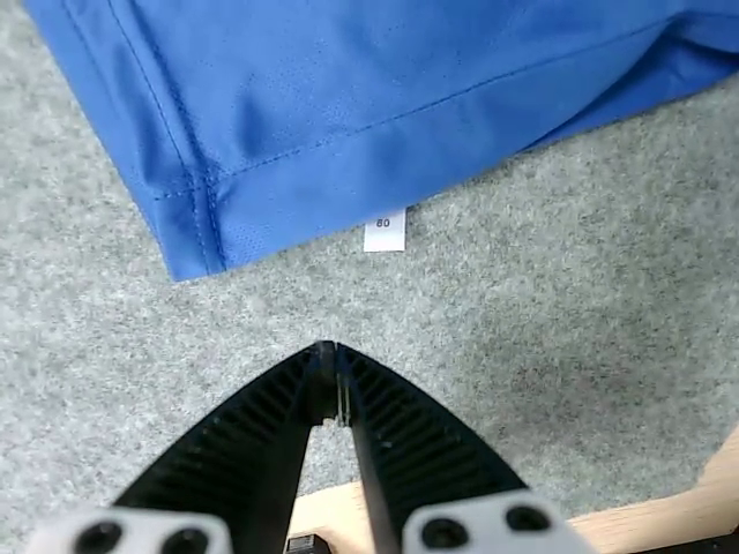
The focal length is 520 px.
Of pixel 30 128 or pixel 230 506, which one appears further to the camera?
pixel 30 128

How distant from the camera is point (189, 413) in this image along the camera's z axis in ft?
0.69

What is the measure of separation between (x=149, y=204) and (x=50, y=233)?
47 millimetres

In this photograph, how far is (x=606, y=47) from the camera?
15.4cm

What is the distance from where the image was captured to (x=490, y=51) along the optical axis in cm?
15.7

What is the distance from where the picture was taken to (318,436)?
8.52 inches

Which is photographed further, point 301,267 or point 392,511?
point 301,267

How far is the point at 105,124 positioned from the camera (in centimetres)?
16.6

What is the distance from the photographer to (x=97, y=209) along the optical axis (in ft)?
0.60

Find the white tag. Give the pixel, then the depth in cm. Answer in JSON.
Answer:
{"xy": [386, 231], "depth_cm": 18.3}

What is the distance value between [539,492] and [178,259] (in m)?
0.17

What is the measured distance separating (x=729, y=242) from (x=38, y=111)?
9.30 inches

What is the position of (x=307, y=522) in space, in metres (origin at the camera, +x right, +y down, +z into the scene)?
(-0.022, 0.112, 0.237)

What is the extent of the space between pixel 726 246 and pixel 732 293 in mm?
19

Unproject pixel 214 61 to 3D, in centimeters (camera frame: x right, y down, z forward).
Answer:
(-4.3, -6.4, 16.0)

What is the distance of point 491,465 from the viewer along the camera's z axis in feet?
0.29

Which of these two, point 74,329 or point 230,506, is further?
point 74,329

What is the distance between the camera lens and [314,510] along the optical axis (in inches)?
9.19
